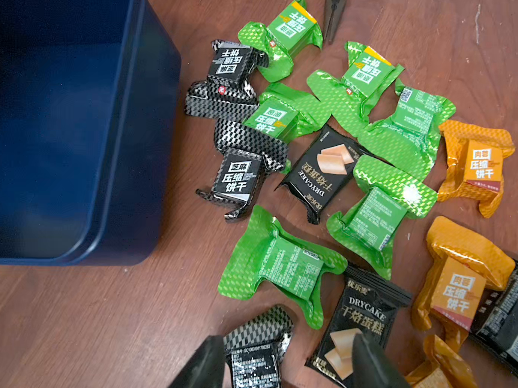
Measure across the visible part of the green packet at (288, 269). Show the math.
Actual span ≈ 6.9 cm
Edges: (234, 247), (320, 283)
Span in the image = √((320 - 234)² + (283 - 247)²) = 93 px
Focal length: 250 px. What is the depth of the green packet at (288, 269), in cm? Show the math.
Depth = focal length · actual span / span in the image = 250 · 6.9 / 93 = 18.5 cm
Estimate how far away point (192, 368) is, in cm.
7.3
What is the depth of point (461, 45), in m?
0.273
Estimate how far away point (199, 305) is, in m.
0.200
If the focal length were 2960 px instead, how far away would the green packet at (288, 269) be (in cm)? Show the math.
Depth = focal length · actual span / span in the image = 2960 · 6.9 / 93 = 219.6 cm
